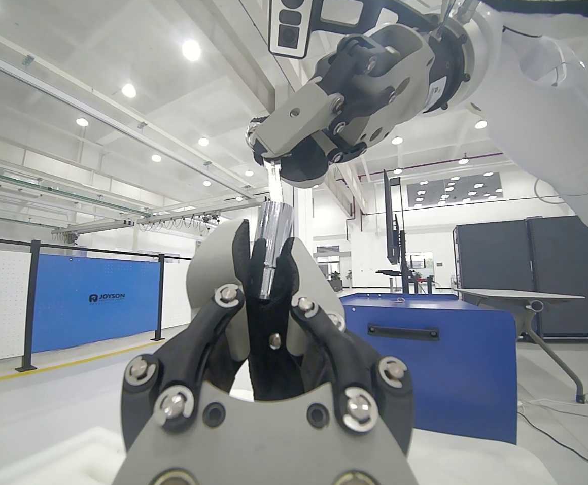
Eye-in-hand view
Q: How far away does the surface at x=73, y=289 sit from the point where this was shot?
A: 227.7 centimetres
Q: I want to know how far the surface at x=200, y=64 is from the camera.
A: 361.3 centimetres
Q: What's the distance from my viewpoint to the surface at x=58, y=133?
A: 390.2 centimetres
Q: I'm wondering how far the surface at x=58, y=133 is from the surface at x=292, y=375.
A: 617.9 centimetres
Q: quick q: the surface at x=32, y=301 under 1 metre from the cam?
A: no
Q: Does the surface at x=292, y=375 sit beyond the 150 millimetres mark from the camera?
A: no
